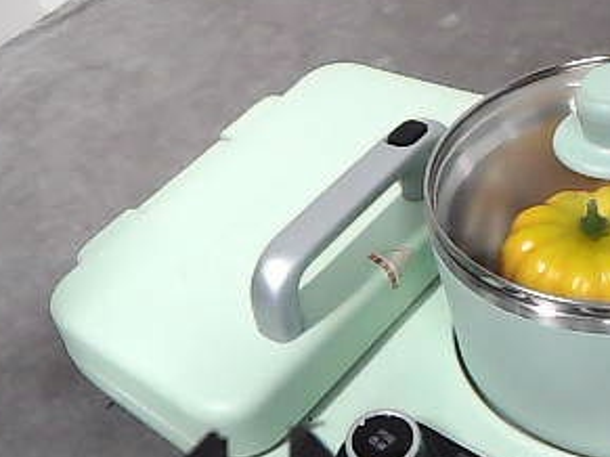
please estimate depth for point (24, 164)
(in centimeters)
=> Around 77.6 cm.
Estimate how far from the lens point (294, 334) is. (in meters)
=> 0.437 m.
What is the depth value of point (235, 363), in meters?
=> Point (235, 363) sits about 0.437 m away.
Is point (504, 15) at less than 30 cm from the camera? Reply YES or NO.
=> NO
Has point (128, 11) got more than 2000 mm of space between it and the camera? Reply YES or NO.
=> NO
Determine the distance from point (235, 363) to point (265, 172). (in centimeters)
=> Around 13.6 cm, point to point.
